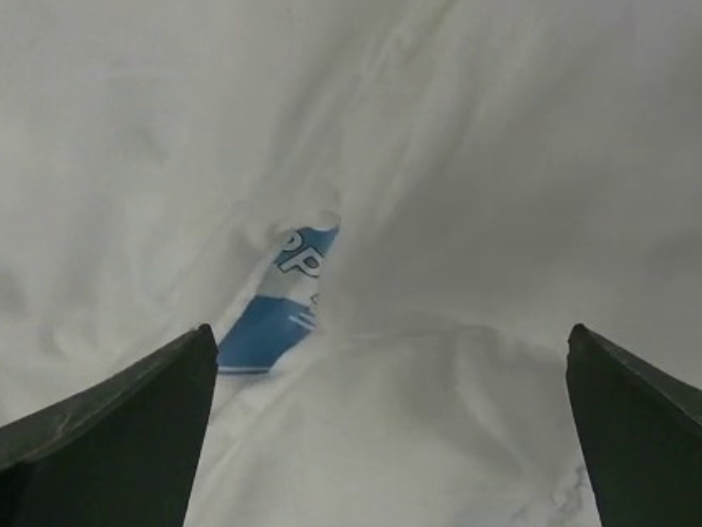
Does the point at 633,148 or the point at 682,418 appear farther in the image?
the point at 633,148

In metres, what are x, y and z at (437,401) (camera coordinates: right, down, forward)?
(0.028, 0.044, 0.206)

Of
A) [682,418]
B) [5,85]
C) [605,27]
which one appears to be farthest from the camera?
[5,85]

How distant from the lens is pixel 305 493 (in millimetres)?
225

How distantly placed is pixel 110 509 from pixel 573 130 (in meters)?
0.14

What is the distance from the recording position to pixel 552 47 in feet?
0.56

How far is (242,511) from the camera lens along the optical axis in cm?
23.2

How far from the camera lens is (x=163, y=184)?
203 millimetres

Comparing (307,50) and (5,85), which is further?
(5,85)

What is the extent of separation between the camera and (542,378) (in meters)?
0.20

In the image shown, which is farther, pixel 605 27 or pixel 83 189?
pixel 83 189

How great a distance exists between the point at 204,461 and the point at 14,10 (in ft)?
0.51

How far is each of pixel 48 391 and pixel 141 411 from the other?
143 millimetres

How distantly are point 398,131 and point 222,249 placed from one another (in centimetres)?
6.6

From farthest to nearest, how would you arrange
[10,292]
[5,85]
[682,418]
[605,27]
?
[10,292]
[5,85]
[605,27]
[682,418]

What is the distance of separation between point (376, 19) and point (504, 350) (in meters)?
0.10

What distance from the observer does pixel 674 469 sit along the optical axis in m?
0.09

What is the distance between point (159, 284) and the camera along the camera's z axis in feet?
0.70

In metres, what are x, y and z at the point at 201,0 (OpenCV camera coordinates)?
(-0.042, -0.075, 0.186)

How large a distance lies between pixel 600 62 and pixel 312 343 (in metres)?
0.12

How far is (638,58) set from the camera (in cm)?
16.8

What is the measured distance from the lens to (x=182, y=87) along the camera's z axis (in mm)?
194

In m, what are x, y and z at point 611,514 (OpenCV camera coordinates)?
(0.048, 0.046, 0.116)
